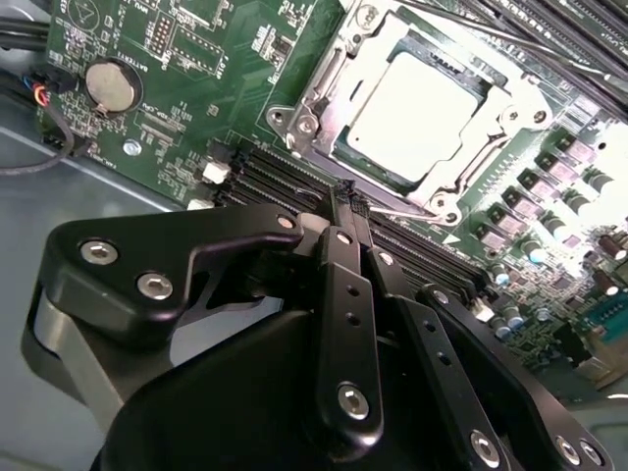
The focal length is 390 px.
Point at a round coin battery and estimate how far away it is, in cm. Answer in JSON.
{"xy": [110, 84], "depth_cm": 15.9}
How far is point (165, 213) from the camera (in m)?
0.09
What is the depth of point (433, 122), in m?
0.16
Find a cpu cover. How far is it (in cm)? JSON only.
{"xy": [315, 98], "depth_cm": 15.6}
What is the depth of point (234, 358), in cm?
7.1
